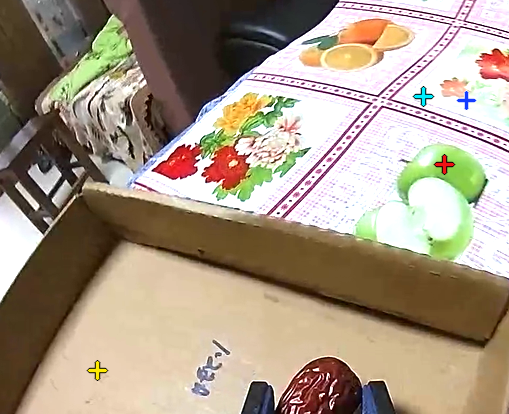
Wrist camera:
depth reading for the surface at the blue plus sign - 209 mm.
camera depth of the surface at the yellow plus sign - 164 mm.
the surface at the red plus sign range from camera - 182 mm.
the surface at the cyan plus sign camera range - 221 mm.
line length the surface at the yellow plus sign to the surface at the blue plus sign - 242 mm.
